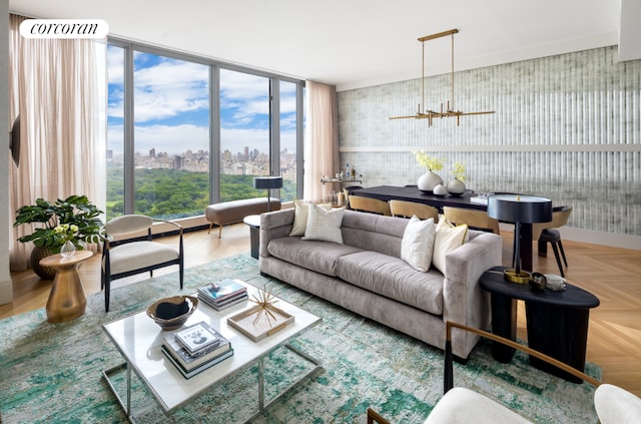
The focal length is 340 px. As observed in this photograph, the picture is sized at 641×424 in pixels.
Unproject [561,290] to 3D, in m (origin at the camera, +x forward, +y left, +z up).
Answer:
(2.09, -1.46, -0.47)

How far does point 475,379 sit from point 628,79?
16.6ft

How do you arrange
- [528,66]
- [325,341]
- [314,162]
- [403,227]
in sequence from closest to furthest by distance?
[325,341]
[403,227]
[528,66]
[314,162]

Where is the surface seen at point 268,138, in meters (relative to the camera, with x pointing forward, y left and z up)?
(7.29, 1.09, 1.55)

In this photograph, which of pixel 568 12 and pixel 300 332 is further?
pixel 568 12

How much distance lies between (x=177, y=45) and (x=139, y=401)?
197 inches

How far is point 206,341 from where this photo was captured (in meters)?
1.72

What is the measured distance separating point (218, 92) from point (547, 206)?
5.60 m

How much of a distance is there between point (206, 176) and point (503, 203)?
206 inches

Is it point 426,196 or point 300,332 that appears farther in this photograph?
point 426,196

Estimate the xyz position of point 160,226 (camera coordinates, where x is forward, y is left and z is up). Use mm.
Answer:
(5539, 2572, -226)

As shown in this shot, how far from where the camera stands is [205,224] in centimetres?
628

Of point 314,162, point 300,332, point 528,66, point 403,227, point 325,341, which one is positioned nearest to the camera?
point 300,332

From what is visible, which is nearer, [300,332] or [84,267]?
[300,332]

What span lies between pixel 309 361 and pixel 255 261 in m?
2.21

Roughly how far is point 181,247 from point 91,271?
1399 millimetres

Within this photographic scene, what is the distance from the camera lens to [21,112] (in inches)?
156

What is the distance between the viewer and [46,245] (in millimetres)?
2855

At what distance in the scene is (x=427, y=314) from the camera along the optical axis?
235 cm

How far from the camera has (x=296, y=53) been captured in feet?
18.8

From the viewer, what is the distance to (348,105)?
8.20 metres

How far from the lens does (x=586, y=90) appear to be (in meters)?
5.03

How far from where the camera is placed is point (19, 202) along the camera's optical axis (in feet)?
13.2
